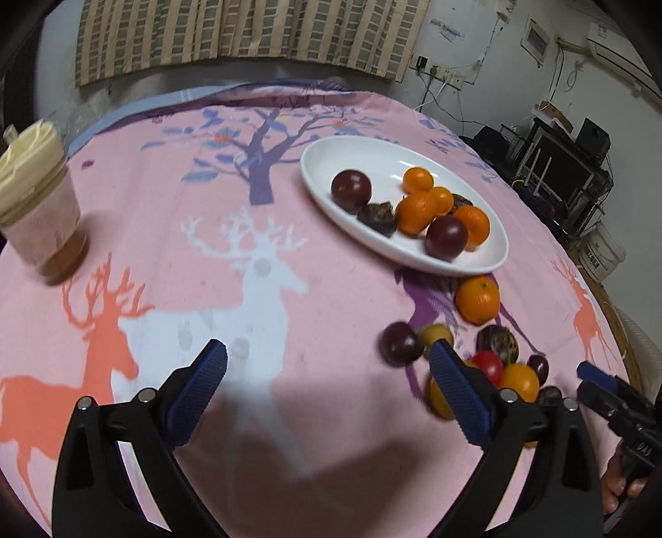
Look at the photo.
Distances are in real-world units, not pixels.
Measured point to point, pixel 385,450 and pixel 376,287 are 118 millimeters apart.
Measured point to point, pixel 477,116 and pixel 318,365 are 1579 millimeters apart.
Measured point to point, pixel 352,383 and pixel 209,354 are 88 millimeters apart.
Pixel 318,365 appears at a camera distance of 147 millimeters.
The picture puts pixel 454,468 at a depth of 112 millimeters.
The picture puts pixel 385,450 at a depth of 118 millimeters.
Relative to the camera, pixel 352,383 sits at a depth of 143 millimeters.
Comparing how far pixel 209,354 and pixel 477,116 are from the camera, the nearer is pixel 209,354.
